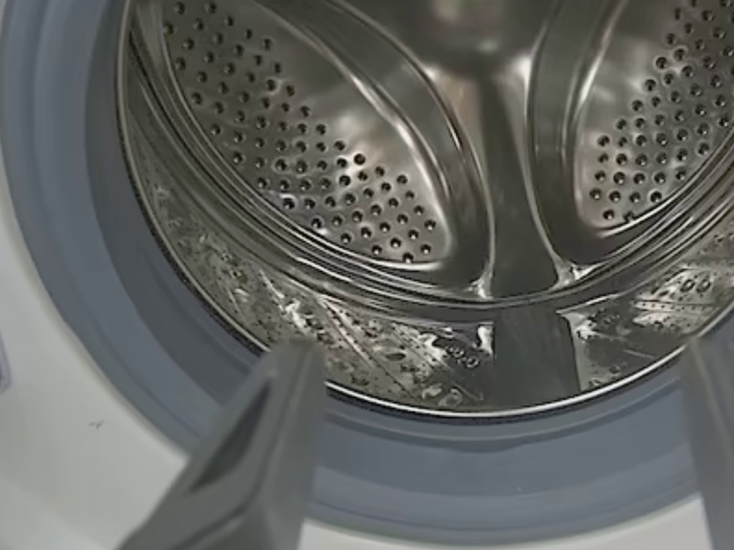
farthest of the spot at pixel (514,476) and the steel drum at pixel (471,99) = the steel drum at pixel (471,99)
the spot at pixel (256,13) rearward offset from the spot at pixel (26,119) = 0.362 m
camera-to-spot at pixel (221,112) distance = 0.734 m
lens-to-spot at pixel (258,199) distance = 0.749 m
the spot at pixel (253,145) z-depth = 0.742 m
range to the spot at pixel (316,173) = 0.744 m
